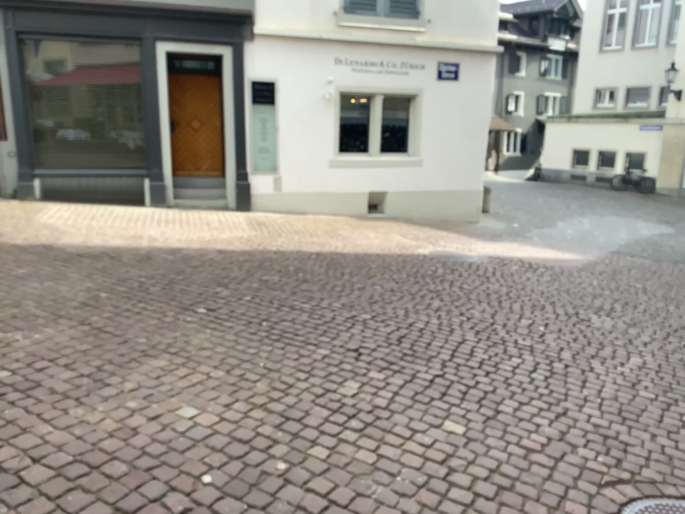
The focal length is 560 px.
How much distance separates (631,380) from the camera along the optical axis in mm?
3834

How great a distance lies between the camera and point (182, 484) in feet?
7.15

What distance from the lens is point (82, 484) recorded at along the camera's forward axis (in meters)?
2.10

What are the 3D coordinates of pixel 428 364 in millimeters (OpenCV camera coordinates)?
(613, 717, 3766)

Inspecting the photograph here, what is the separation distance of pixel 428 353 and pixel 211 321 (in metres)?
1.60

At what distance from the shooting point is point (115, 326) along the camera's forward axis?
12.7 ft

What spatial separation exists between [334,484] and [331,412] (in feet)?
2.09

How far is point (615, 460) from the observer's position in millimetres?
2744

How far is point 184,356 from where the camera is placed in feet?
11.3

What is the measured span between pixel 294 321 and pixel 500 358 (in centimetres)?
156

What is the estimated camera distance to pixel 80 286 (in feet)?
15.9

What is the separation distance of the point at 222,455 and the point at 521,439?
4.98 ft

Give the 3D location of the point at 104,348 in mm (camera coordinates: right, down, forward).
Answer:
(-1426, 556, 3439)

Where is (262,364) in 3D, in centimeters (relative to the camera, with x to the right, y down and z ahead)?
(-46, 65, 344)

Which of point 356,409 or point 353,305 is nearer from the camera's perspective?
point 356,409

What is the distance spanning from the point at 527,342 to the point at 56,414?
11.1 feet

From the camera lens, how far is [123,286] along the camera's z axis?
16.2ft

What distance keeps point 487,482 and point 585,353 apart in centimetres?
228

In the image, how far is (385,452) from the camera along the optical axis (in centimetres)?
259
